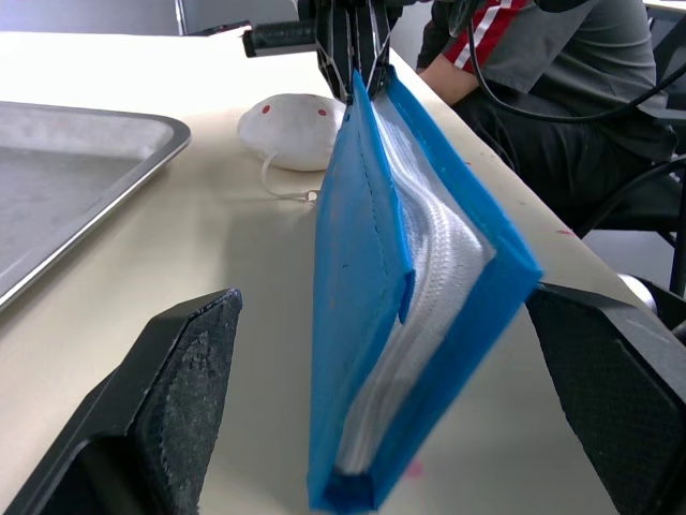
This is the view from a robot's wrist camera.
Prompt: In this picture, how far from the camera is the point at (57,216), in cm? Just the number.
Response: 23.9

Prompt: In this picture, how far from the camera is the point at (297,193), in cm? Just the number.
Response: 25.5

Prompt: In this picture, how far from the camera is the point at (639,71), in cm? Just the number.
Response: 83.8

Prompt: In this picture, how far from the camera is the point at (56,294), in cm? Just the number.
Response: 18.5

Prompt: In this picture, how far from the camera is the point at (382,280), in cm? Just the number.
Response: 8.3

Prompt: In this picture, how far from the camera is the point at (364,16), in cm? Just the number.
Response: 19.5

